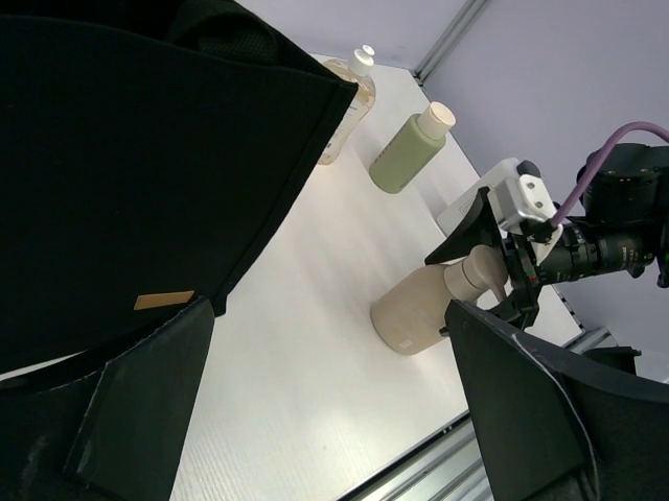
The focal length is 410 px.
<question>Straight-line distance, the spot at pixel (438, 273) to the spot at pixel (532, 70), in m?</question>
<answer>about 0.636 m</answer>
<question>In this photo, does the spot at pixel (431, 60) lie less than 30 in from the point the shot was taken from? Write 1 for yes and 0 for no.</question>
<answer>0</answer>
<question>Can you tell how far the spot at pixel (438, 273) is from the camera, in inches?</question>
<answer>about 18.0 in</answer>
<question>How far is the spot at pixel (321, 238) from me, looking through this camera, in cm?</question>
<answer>about 57.5 cm</answer>
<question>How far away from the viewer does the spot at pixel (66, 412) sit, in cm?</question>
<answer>about 6.8 cm</answer>
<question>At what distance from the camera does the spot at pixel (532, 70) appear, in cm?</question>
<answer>about 84.5 cm</answer>
